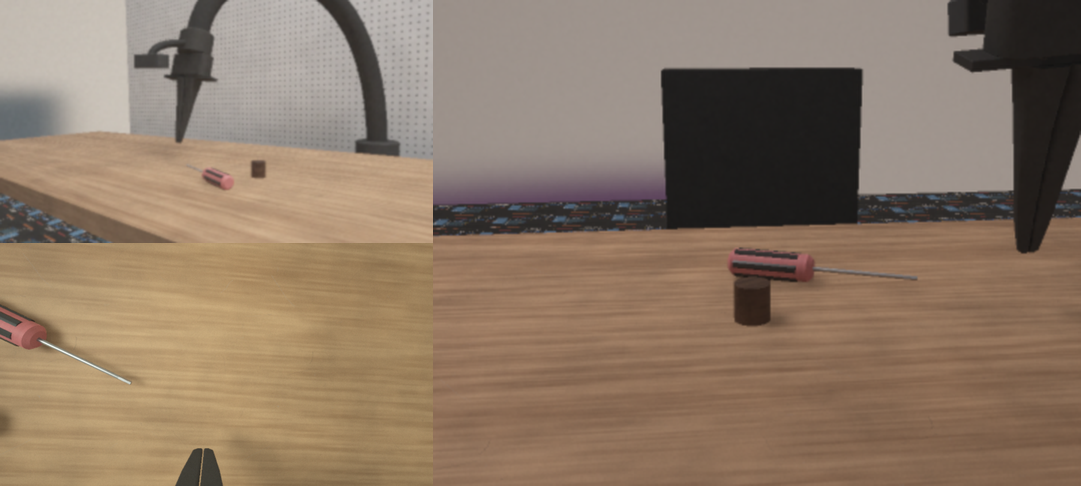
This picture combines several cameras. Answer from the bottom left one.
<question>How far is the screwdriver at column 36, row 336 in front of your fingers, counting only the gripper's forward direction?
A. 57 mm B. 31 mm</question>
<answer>B</answer>
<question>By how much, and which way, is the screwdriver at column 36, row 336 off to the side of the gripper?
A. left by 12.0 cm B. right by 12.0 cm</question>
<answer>A</answer>
